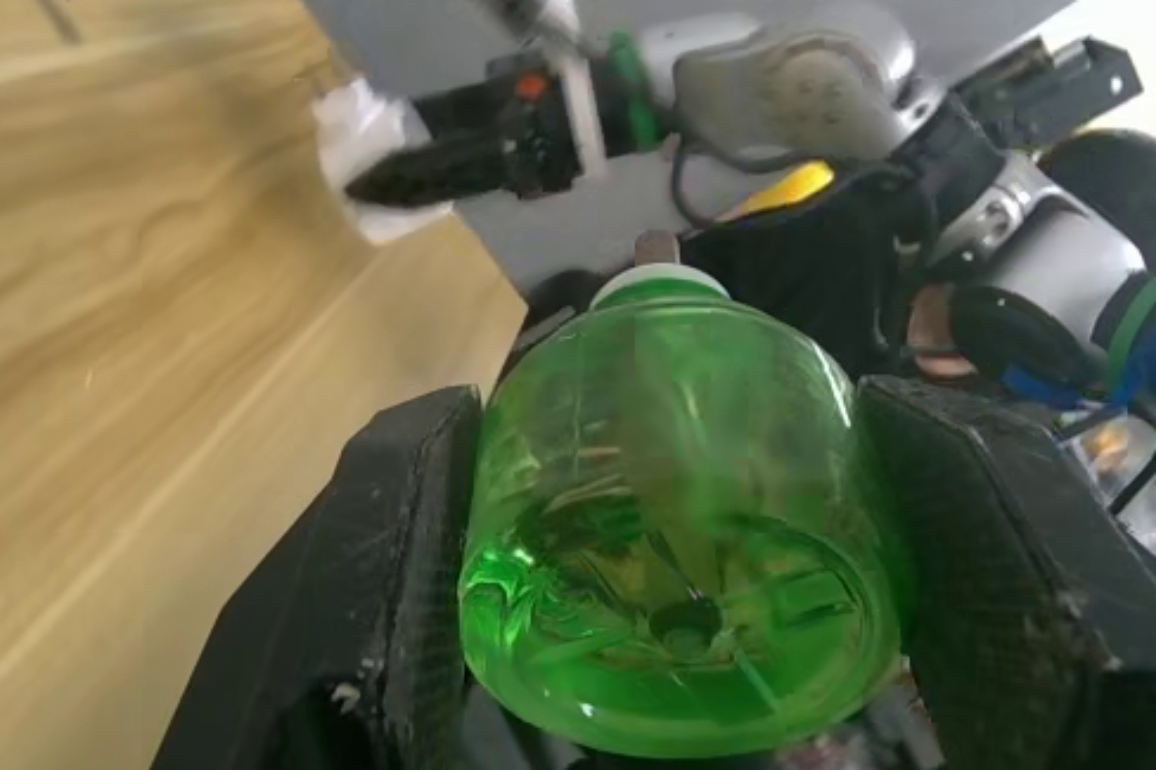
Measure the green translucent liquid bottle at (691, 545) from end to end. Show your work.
True size ≈ 4.7 cm
Opposite edges: (660, 754), (729, 299)
Size in pixels = √((729 - 660)² + (754 - 299)²) = 460 px
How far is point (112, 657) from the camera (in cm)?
25.0
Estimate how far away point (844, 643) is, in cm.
8.7
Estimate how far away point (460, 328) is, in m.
0.500
